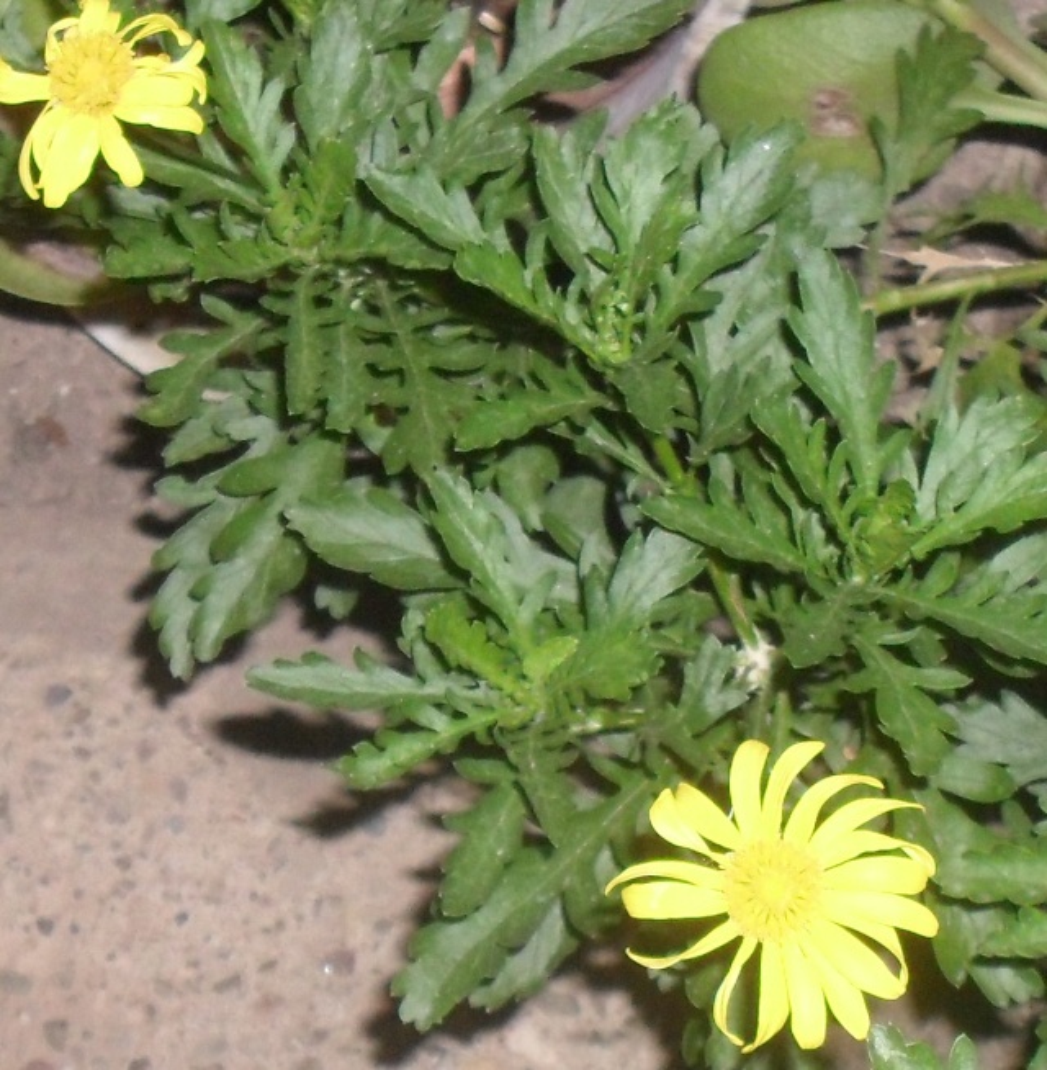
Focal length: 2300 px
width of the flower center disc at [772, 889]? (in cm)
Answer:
Around 1.4 cm
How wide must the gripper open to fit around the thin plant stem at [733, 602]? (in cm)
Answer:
Around 0.4 cm
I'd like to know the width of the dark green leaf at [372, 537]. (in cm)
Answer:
Around 1.4 cm
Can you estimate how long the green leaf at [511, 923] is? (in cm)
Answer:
Around 5.5 cm
